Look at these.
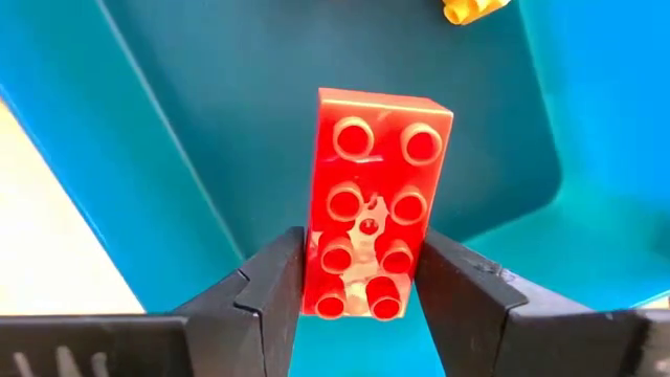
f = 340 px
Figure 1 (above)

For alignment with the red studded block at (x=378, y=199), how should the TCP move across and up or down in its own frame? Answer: Just 0.001 m to the right and 0.022 m up.
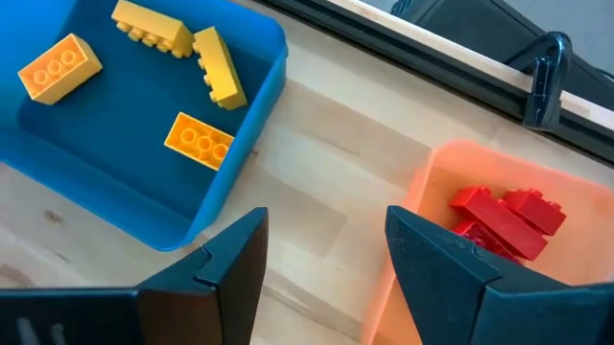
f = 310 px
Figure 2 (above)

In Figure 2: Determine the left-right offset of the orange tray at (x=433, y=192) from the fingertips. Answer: That's 0.099 m to the right.
